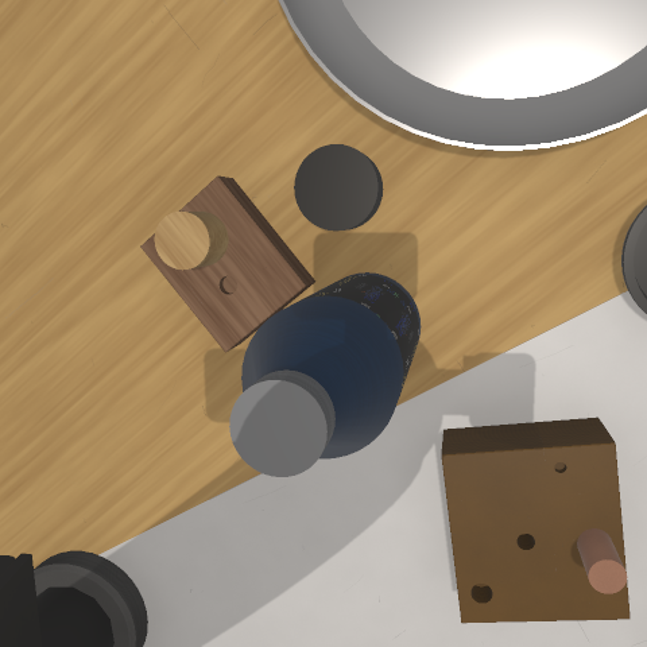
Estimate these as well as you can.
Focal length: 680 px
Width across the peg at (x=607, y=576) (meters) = 0.017 m
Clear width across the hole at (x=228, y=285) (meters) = 0.010 m
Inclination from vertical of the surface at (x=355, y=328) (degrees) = 24°
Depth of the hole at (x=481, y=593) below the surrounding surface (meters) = 0.017 m
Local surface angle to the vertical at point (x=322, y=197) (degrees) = 90°
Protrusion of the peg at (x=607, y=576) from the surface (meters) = 0.032 m
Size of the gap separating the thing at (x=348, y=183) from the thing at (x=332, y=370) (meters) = 0.025 m
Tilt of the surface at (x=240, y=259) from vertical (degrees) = 90°
